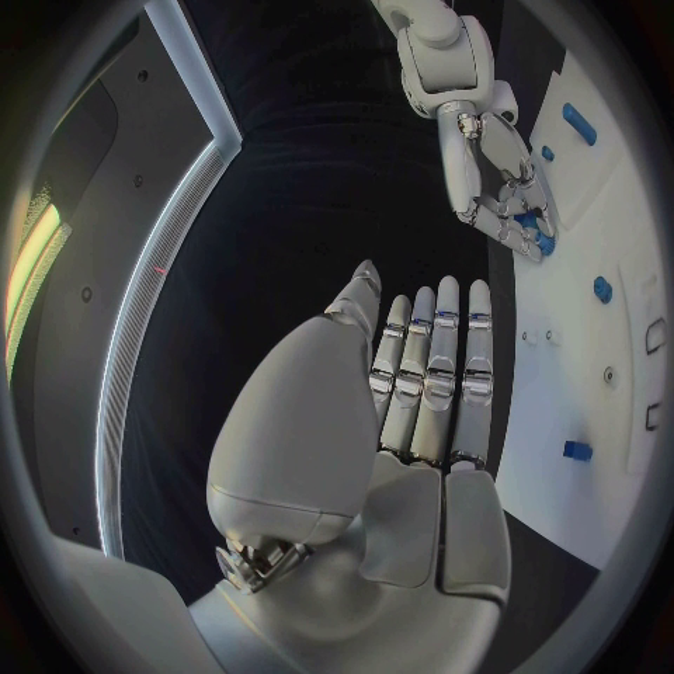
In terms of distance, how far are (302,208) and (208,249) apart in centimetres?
55.3

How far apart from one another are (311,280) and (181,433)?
0.832 meters

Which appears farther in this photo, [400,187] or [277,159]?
[277,159]

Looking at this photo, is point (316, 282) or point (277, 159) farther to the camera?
point (277, 159)

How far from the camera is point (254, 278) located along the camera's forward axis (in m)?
0.732

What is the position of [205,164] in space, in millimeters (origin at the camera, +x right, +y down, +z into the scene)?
(-891, -916, 881)

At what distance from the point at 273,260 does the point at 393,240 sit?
474mm

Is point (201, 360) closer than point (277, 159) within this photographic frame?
Yes

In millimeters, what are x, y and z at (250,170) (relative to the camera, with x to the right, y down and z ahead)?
(-544, -811, 920)

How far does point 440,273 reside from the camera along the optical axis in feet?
1.880

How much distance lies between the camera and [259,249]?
2.493 ft

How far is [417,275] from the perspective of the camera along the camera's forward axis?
0.591m

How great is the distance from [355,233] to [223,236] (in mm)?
688

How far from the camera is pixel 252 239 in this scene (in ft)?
2.568

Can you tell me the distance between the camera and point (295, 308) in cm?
66.8

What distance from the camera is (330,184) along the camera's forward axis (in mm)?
756

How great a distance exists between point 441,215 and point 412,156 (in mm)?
315

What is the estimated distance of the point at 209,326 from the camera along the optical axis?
741 millimetres

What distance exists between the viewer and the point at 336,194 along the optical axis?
73.7 centimetres

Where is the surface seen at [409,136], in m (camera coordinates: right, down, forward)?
(0.346, -0.813, 0.729)

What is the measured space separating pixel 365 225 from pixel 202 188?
1.131 m
